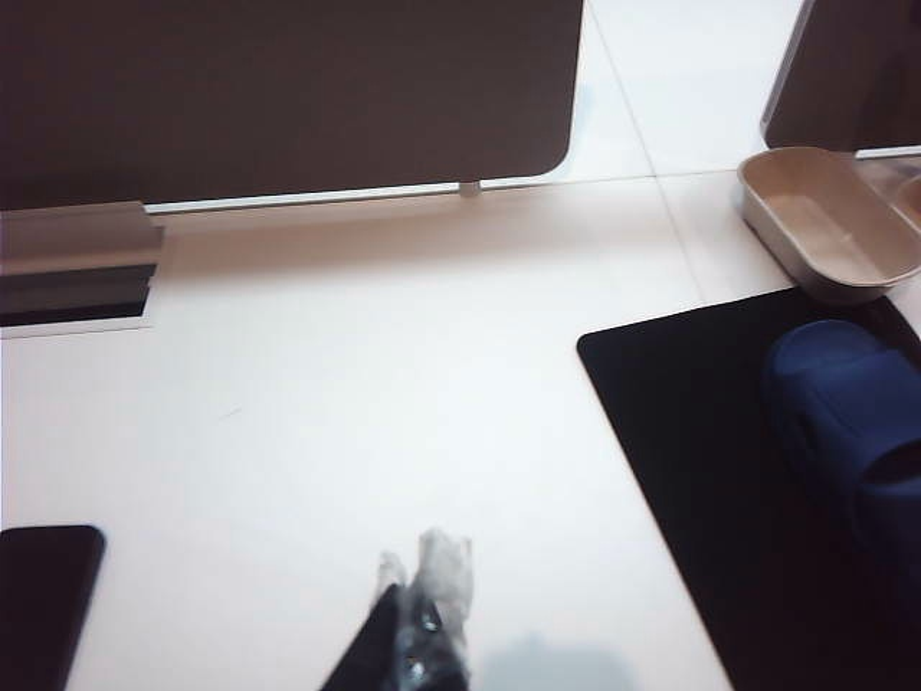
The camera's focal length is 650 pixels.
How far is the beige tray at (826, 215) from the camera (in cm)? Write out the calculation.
Real span: about 11.5 cm
Opposite edges: (778, 264), (868, 183)
Apparent span = sqrt((868 - 778)^2 + (264 - 183)^2) = 121 px
Depth = focal length * real span / apparent span = 650 * 11.5 / 121 = 61.8 cm
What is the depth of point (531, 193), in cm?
70.5
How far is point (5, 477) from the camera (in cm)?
51.7
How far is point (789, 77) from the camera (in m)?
0.63
